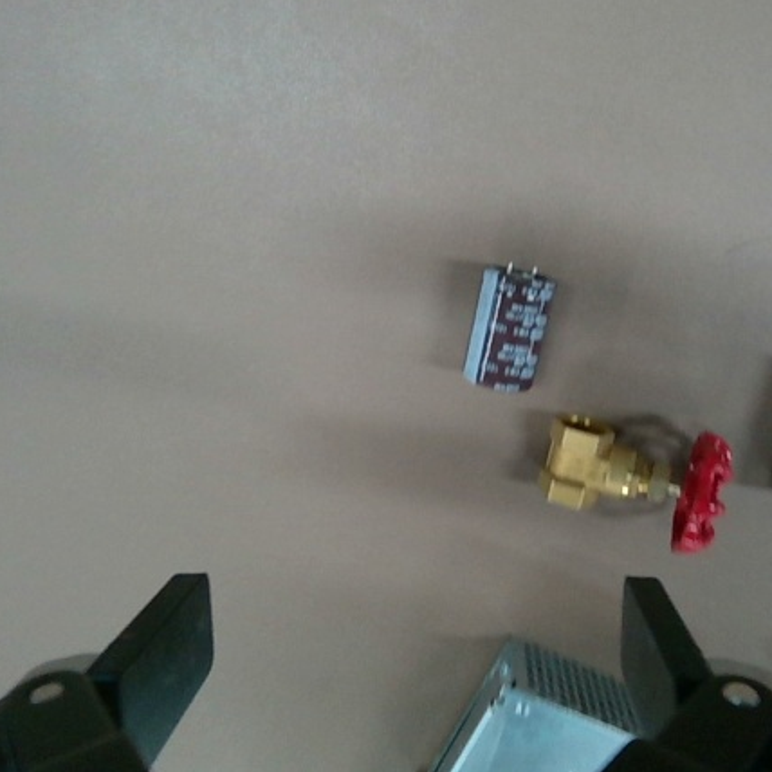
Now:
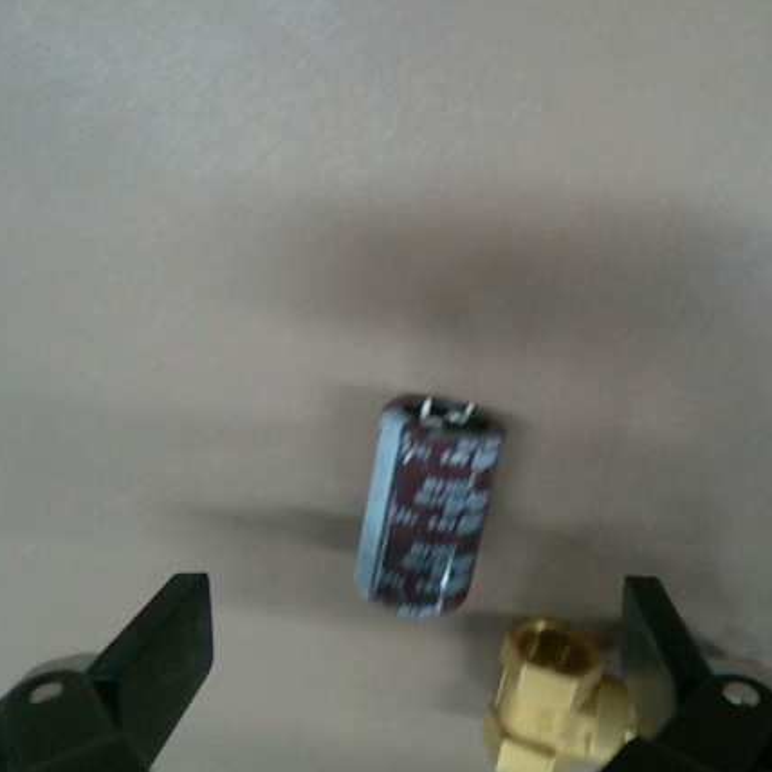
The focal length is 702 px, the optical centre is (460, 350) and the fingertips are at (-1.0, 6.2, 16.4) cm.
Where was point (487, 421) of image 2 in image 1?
[546, 277]
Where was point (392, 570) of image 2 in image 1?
[491, 361]
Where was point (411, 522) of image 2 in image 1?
[503, 330]
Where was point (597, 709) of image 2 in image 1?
[610, 457]
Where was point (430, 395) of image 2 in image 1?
[510, 263]
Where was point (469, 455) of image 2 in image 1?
[537, 292]
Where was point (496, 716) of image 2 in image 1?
[547, 470]
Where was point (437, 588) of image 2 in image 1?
[517, 374]
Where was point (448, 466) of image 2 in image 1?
[525, 297]
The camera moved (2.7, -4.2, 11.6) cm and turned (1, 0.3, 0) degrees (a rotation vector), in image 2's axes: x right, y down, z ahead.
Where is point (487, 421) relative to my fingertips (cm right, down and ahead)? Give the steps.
In image 1: (546, 277)
Lens distortion: small
Corrected for the turn = (546, 277) rotated by (-1, -0.3, 0) degrees = (542, 289)
Disparity in y = 289 − 421 = -132 px
Pixels from centre = 289 − 350 = -61 px
Depth = (focal length × move down − pixels from centre × move ahead) / disparity = (702 × (-4.2) − (-61) × 11.6) / (-132) = (-2948.4 − (-707.6)) / (-132) = -2240.8 / (-132) = 17.0 cm
Right of the camera = (x − centre x) × depth / focal length = (487 − 460) × 17.0 / 702 = 0.7 cm
Down from the camera = (y − centre y) × depth / focal length = (421 − 350) × 17.0 / 702 = 1.7 cm
From the fingertips = (right, down, depth) − fingertips = (0.7, 1.7, 17.0) − (-1.0, 6.2, 16.4) = (1.7, -4.5, 0.6) cm
Between the fingers? no
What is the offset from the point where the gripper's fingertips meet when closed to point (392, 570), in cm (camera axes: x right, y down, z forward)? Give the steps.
In image 1: (491, 361)
Lens distortion: small
Corrected for the turn = (491, 361) rotated by (-1, -0.3, 0) degrees = (487, 373)
Disparity in y = 373 − 570 = -197 px
Pixels from centre = 373 − 350 = 23 px
Depth = (focal length × move down − pixels from centre × move ahead) / disparity = (702 × (-4.2) − 23 × 11.6) / (-197) = (-2948.4 − 266.8) / (-197) = -3215.2 / (-197) = 16.3 cm
Right of the camera = (x − centre x) × depth / focal length = (392 − 460) × 16.3 / 702 = -1.6 cm
Down from the camera = (y − centre y) × depth / focal length = (570 − 350) × 16.3 / 702 = 5.1 cm
From the fingertips = (right, down, depth) − fingertips = (-1.6, 5.1, 16.3) − (-1.0, 6.2, 16.4) = (-0.6, -1.1, -0.1) cm
Between the fingers? maybe
